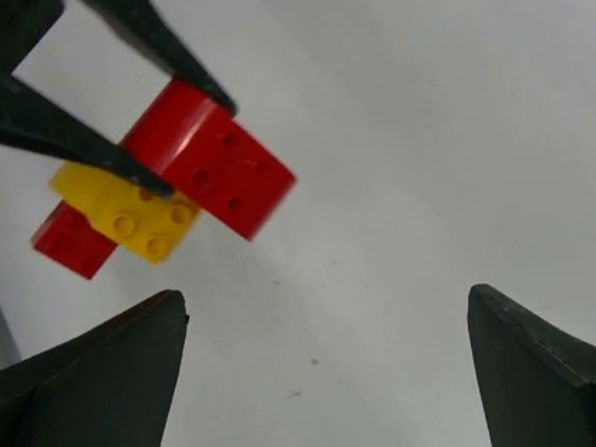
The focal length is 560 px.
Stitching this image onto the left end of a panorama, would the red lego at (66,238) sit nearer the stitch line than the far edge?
no

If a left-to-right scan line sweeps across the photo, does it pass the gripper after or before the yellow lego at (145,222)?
after

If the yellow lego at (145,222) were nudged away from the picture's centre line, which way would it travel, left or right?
left

